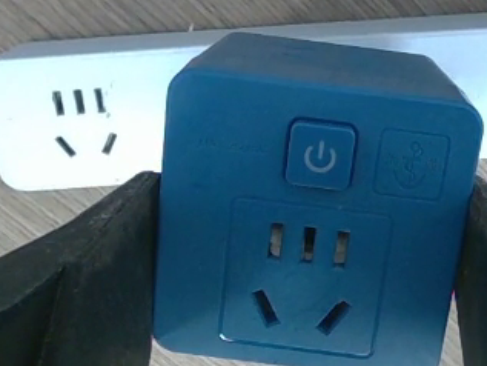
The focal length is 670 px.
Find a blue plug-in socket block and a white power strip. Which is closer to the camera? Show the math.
Blue plug-in socket block: at (324, 133), depth: about 11.9 cm
White power strip: at (71, 91), depth: about 20.0 cm
Comparison: 11.9 < 20.0
Answer: blue plug-in socket block
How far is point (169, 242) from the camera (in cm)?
12.7
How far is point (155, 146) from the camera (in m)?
0.207
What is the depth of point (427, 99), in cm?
11.9
